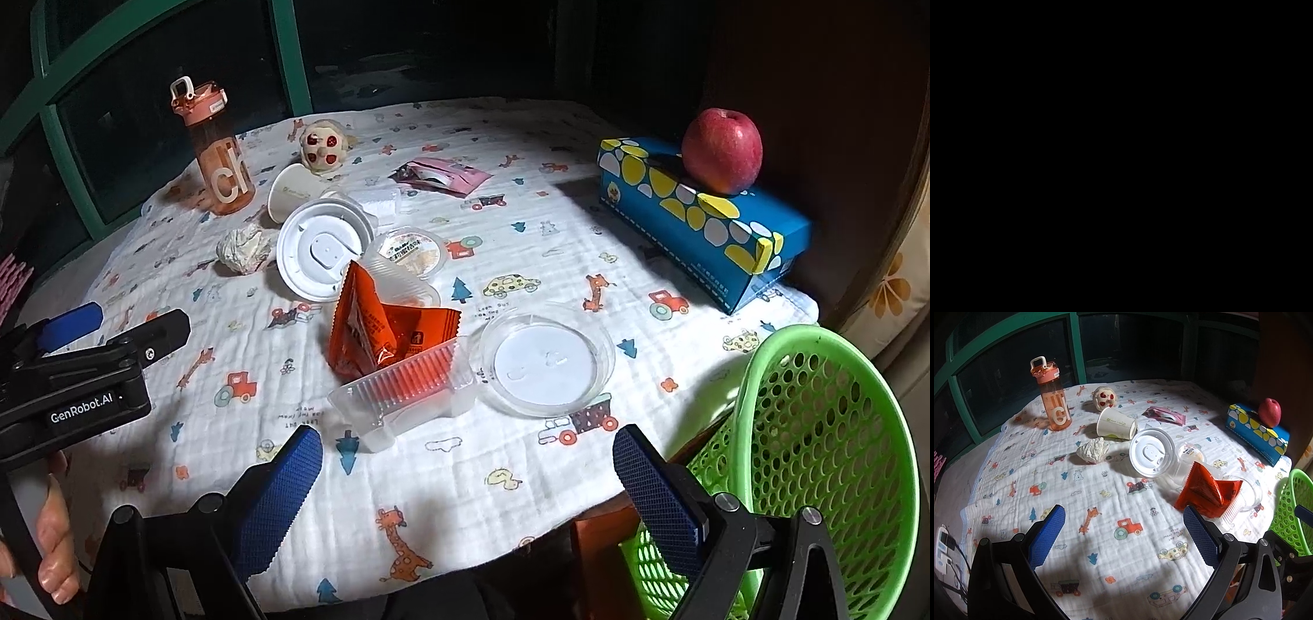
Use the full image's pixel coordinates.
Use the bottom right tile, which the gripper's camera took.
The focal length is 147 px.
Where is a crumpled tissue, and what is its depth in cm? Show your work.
Location: (1092, 452)
Edges: (1081, 458), (1108, 443)
Size in the image = √((1108 − 1081)² + (458 − 443)²) = 31 px
Actual size ≈ 6.5 cm
Depth = focal length × actual size ÷ size in the image = 147 × 6.5 ÷ 31 = 30.8 cm
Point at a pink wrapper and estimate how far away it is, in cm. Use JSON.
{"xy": [1165, 415], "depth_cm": 39.7}
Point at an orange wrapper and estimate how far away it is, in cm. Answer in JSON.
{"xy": [1206, 492], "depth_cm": 19.3}
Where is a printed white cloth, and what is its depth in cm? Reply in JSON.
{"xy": [1100, 492], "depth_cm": 26.3}
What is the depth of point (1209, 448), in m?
0.33
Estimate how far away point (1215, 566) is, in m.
0.05
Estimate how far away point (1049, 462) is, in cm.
32.3
